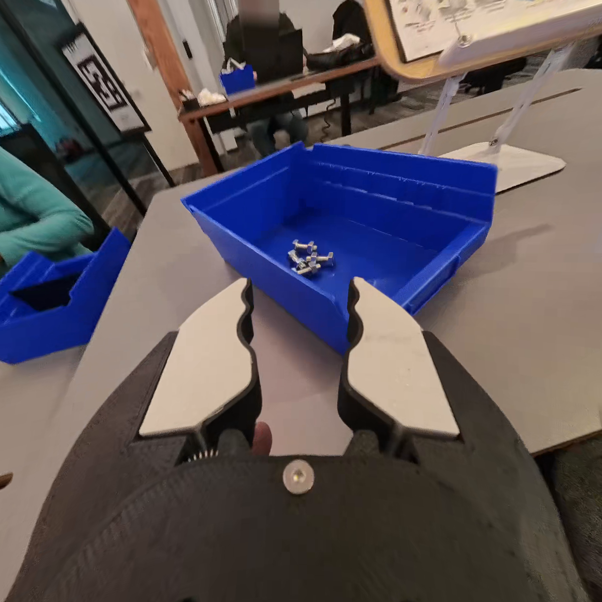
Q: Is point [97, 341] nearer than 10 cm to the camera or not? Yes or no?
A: no
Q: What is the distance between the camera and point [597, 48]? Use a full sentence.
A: Relative to the camera, point [597, 48] sits at a depth of 228.0 cm.
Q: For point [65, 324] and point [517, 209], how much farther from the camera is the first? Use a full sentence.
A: The offset in depth of point [65, 324] relative to point [517, 209] is 10.5 cm.
